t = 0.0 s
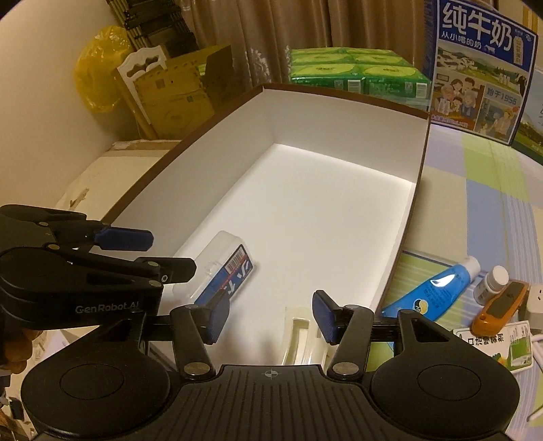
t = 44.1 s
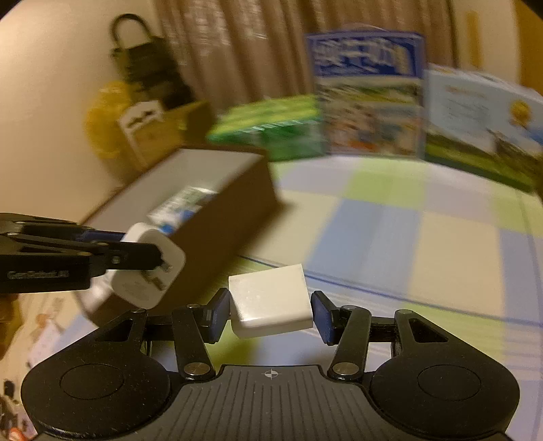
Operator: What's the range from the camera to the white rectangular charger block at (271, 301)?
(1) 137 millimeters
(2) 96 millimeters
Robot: (1)
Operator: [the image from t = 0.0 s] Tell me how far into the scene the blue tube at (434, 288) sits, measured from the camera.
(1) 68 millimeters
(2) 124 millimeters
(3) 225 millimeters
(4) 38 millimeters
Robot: (3)
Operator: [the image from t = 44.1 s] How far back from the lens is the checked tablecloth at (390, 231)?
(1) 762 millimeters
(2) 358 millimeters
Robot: (2)
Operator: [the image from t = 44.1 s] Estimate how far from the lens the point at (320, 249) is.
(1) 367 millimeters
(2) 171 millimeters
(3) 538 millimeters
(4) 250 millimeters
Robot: (1)
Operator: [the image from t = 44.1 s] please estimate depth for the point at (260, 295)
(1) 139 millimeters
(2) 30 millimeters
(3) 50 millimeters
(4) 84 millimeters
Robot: (1)
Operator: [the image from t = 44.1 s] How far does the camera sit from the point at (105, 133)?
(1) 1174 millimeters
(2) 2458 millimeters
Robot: (1)
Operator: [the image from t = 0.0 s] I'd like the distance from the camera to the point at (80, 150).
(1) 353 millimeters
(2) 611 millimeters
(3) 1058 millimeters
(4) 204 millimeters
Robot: (3)
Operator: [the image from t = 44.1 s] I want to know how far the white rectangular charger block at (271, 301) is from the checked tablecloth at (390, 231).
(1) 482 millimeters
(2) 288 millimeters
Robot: (2)
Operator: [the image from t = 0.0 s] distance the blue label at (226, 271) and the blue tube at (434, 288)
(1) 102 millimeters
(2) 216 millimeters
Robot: (2)
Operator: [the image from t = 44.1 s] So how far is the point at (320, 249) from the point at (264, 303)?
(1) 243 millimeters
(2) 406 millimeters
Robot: (1)
